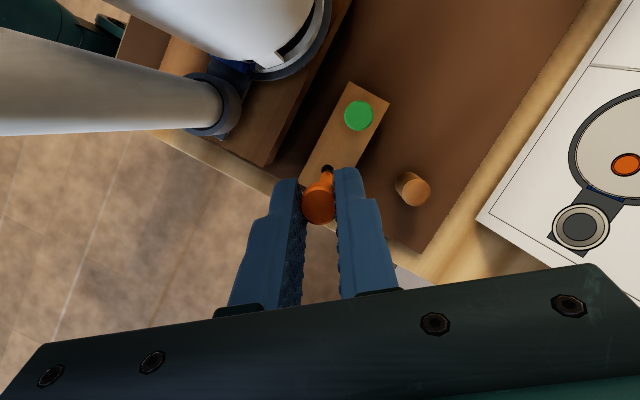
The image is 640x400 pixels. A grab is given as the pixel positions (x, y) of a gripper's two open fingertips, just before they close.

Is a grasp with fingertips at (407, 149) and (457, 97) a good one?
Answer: No

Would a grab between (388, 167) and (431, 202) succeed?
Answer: Yes

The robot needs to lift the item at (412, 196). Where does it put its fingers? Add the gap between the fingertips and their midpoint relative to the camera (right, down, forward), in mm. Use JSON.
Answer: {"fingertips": [[388, 204], [429, 165]], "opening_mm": 41, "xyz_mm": [66, -11, 257]}

